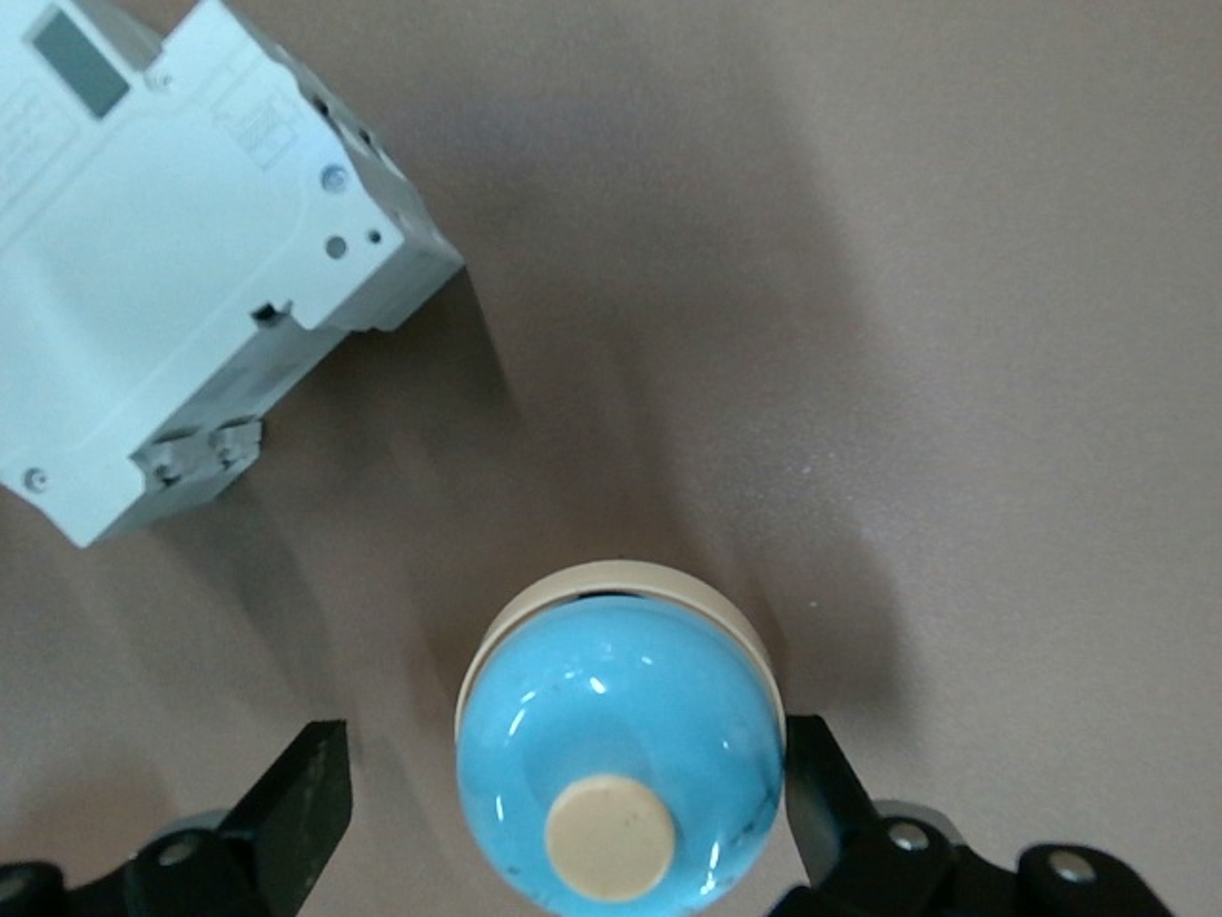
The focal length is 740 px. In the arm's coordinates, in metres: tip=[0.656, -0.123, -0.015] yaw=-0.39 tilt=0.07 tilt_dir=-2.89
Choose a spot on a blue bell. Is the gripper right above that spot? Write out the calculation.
Blue bell: at (621, 755)
Where the gripper would land: (566, 730)
Offset right in the image: about 0.014 m
Offset up in the image: about 0.023 m, ignoring height (the point only appears below the landing spot because of the viewpoint)
Image right, in the arm's axes = (cos(yaw), sin(yaw)) = (cos(-0.39), sin(-0.39)) = (0.925, -0.380)
Image up, in the arm's axes = (-sin(yaw), cos(yaw)) = (0.380, 0.925)
Move = offset right * image right + offset up * image up = 0.014 * (0.925, -0.380) + 0.023 * (0.380, 0.925) = (0.022, 0.016) m
Goal = tip + move = (0.656, -0.123) + (0.022, 0.016) = (0.678, -0.107) m
Length of the move = sqrt(0.022^2 + 0.016^2) = 0.027 m
Lined up (within 0.02 m)? 0.027 >= 0.02, so no
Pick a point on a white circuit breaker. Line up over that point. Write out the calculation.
White circuit breaker: at (193, 249)
Where the gripper would land: (566, 730)
Offset right in the image: about -0.047 m
Offset up in the image: about 0.099 m
Image right, in the arm's axes = (cos(yaw), sin(yaw)) = (cos(-0.39), sin(-0.39)) = (0.925, -0.380)
Image up, in the arm's axes = (-sin(yaw), cos(yaw)) = (0.380, 0.925)
Move = offset right * image right + offset up * image up = -0.047 * (0.925, -0.380) + 0.099 * (0.380, 0.925) = (-0.006, 0.109) m
Goal = tip + move = (0.656, -0.123) + (-0.006, 0.109) = (0.650, -0.014) m
Length of the move = sqrt((-0.006)^2 + 0.109^2) = 0.109 m
Lined up before moving (within 0.02 m)? 0.109 >= 0.02, so no
